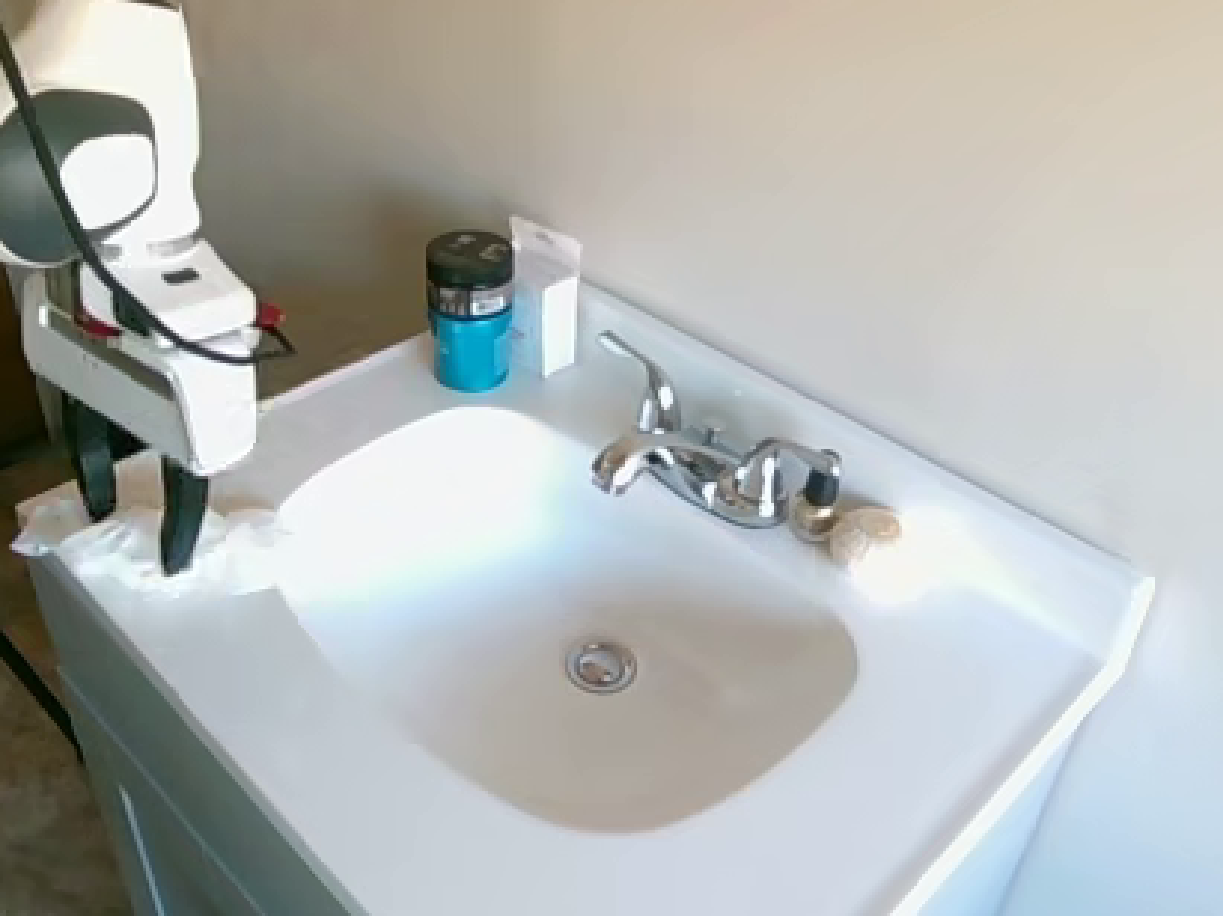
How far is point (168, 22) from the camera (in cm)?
62.4
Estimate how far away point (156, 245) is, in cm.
65.4
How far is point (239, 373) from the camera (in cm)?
66.4
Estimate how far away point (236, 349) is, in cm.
66.4
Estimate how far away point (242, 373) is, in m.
0.666
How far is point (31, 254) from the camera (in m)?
0.564
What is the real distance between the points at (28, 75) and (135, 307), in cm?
13.3
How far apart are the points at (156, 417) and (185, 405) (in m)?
0.045
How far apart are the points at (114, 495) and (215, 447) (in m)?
0.172
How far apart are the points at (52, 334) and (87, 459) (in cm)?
8.6
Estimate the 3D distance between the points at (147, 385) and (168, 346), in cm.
5.5
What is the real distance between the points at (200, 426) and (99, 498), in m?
0.178
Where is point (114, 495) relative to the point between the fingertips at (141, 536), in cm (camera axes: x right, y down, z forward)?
-2.5, -2.6, 2.0
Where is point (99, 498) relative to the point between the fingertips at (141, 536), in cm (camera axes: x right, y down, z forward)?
-3.2, -2.5, 1.2
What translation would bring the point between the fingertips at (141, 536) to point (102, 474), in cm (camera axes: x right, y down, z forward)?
-2.8, -4.1, 0.7
